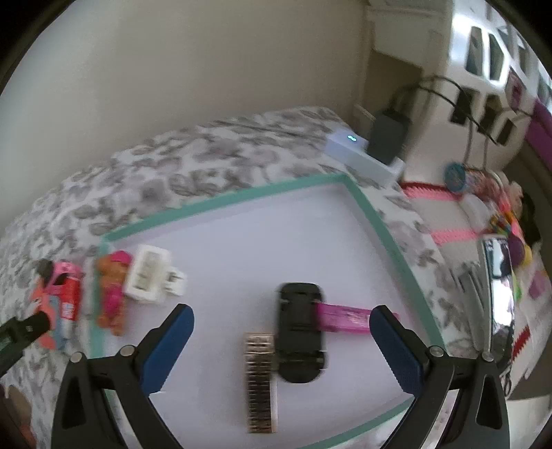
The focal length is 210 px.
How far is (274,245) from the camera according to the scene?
20.2 centimetres

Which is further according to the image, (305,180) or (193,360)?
(305,180)

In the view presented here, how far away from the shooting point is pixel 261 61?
311 mm

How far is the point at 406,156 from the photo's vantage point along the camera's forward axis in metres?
0.247

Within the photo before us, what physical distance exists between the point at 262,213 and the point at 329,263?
86 millimetres

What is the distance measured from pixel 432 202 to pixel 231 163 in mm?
302

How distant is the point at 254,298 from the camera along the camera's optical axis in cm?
17.4

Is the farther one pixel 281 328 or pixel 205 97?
pixel 205 97

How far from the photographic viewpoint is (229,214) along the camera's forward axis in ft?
0.715

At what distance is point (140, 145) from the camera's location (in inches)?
13.18

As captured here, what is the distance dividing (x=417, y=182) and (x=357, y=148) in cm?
11.2

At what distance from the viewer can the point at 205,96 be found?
34.3 centimetres

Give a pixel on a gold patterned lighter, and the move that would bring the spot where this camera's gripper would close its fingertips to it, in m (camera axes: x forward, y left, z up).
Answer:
(260, 376), offset (-0.003, 0.015, -0.056)

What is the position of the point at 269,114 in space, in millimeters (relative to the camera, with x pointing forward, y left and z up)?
(366, 21, 255)

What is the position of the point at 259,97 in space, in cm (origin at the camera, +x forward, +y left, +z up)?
(37.7, 4.3, 31.2)

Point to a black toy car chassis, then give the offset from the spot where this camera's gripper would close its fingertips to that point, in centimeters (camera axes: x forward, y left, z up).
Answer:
[300, 332], offset (0.7, -1.3, -2.4)

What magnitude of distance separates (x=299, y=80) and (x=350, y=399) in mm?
529

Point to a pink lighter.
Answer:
[345, 318]

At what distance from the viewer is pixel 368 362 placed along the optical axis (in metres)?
0.142

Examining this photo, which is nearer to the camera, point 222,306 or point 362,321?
point 362,321
